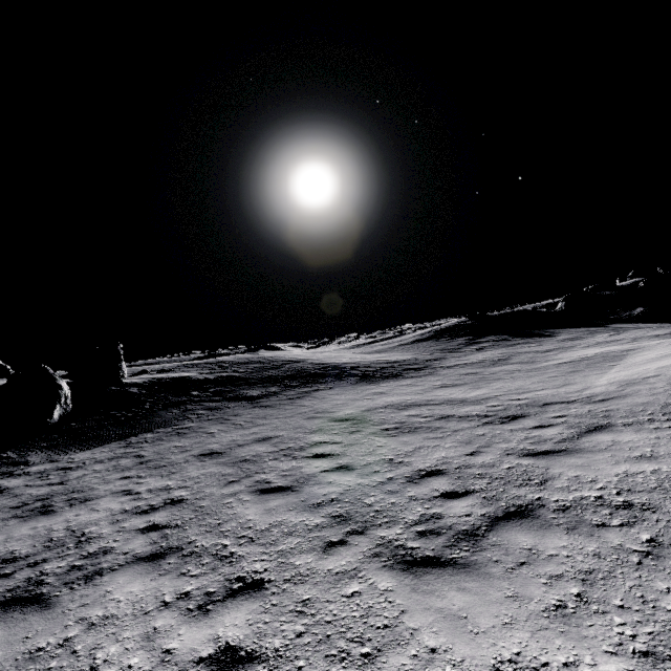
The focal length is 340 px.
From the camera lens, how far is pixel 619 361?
14.1m

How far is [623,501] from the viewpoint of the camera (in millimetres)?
4703

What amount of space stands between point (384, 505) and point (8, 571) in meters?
6.68

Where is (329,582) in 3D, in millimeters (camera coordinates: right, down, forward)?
(-74, 3156, 4289)

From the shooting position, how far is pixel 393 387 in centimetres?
1688

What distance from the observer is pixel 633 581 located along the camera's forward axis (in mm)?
3434

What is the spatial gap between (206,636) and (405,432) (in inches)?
284

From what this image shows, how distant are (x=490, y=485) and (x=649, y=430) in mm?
3846

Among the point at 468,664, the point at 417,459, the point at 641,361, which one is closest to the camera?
the point at 468,664

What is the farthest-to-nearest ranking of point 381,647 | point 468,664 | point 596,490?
1. point 596,490
2. point 381,647
3. point 468,664

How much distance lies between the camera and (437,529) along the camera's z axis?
502 cm

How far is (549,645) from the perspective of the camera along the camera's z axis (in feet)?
9.66

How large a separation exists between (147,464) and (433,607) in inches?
398

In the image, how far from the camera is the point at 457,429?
31.1ft

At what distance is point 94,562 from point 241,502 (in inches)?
100

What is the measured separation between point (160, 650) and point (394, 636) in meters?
2.55

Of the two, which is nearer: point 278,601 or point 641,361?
point 278,601

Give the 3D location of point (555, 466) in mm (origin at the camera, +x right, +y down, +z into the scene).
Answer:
(4076, 2423, 6227)

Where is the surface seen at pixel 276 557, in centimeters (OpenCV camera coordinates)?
(-89, 332, 502)

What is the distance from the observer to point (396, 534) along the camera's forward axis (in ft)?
16.8

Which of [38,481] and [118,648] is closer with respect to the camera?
[118,648]

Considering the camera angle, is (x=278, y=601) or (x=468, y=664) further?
(x=278, y=601)

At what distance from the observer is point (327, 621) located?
366 cm
